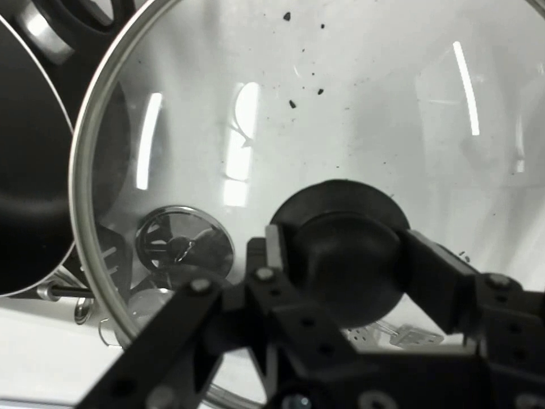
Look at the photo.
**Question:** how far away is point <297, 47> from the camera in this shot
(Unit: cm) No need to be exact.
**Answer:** 32 cm

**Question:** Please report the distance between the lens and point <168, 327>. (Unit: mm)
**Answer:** 98 mm

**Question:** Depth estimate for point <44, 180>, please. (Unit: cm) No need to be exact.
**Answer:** 38 cm

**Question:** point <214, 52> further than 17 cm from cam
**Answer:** yes

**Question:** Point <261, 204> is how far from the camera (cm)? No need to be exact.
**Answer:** 38 cm

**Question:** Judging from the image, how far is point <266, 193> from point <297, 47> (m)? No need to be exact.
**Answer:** 0.13 m

